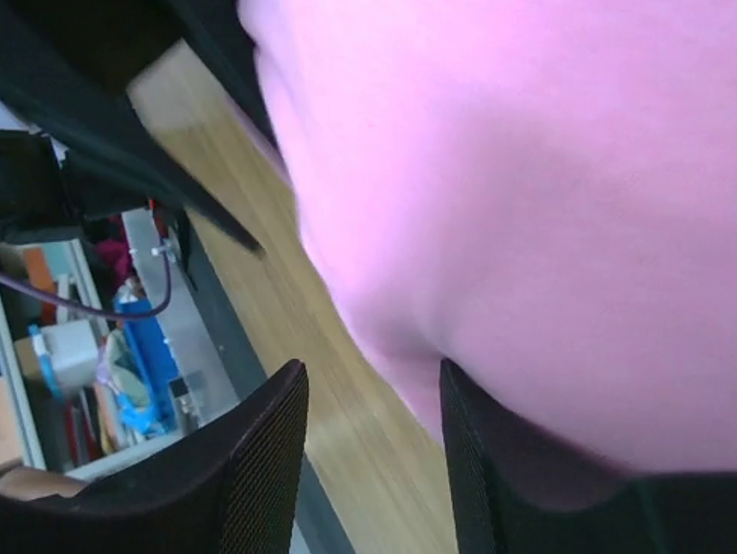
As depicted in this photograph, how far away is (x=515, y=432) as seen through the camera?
0.315ft

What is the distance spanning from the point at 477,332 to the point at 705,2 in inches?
2.92

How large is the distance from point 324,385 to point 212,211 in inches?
4.70

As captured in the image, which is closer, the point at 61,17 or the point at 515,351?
the point at 515,351

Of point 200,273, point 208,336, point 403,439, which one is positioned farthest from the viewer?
point 208,336

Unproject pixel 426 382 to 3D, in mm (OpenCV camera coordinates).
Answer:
(15, 27, 154)

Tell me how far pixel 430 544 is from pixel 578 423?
0.137m

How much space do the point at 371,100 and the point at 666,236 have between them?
0.072 meters

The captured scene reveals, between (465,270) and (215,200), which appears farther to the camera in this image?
(215,200)

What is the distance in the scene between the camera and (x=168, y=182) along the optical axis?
17.9 cm

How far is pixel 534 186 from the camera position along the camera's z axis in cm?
10.3

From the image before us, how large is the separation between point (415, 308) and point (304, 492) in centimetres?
29.9

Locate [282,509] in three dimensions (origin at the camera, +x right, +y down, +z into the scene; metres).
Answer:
(-0.016, 0.043, 0.109)

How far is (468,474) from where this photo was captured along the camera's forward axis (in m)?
0.092

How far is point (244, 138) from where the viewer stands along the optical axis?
0.862ft

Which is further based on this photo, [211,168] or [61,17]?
[211,168]

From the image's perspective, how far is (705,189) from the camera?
0.259 ft

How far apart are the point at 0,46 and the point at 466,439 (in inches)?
5.83

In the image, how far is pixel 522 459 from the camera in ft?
0.275

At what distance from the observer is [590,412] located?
10.8 cm

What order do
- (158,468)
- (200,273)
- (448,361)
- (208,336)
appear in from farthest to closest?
(208,336), (200,273), (448,361), (158,468)

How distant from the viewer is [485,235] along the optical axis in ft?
0.381

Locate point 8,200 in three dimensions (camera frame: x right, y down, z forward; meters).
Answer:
(-0.271, -0.057, 0.461)
